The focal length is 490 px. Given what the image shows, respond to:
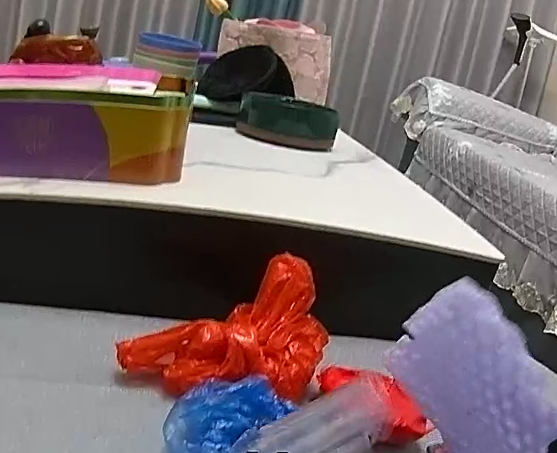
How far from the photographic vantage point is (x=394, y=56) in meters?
2.185

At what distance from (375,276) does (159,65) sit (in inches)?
23.94

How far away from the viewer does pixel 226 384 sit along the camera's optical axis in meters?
0.273

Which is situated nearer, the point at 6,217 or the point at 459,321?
the point at 459,321

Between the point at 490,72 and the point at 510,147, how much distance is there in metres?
0.718

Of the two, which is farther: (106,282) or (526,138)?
(526,138)

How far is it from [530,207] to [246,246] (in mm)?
972

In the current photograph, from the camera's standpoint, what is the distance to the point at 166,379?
0.303m

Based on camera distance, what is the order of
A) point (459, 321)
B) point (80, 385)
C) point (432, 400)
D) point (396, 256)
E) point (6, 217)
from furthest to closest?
point (396, 256) > point (6, 217) > point (80, 385) > point (432, 400) > point (459, 321)

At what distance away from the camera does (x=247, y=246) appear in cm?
38.0

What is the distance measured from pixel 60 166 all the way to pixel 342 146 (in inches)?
19.87

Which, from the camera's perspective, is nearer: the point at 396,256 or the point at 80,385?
the point at 80,385

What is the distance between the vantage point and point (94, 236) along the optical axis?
35.8cm

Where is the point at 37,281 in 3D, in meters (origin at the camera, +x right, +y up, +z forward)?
(-0.193, -0.036, 0.362)

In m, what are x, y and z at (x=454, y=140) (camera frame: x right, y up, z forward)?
(0.569, 0.303, 1.543)

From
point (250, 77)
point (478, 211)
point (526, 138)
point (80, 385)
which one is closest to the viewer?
point (80, 385)

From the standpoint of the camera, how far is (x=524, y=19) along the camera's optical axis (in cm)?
198.0

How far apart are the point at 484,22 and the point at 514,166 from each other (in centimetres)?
131.6

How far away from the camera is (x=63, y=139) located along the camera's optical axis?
364 mm

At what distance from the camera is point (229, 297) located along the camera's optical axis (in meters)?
0.391

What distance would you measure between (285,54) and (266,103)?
10.45 inches

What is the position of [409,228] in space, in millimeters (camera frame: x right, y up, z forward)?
(116, 1, 430)

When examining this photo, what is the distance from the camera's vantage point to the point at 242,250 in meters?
0.381
